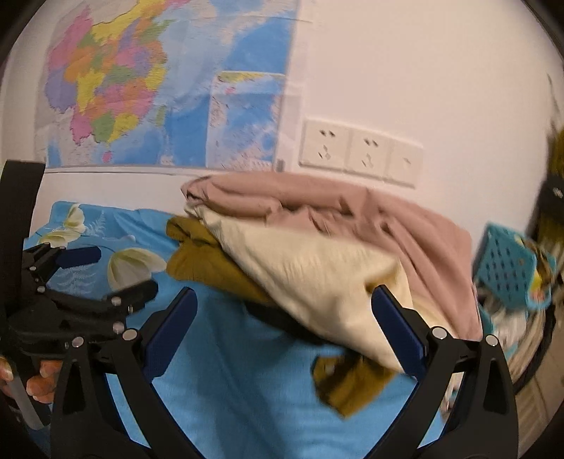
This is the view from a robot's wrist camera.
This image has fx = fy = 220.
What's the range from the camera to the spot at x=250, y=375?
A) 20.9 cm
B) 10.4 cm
A)
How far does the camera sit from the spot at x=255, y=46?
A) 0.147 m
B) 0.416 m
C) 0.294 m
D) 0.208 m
C)
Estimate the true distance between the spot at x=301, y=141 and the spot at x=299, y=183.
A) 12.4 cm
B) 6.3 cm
A)
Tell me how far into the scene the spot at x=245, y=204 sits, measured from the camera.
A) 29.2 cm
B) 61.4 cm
A)
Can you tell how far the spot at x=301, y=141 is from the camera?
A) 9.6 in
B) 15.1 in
B)
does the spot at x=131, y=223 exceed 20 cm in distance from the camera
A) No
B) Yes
B)
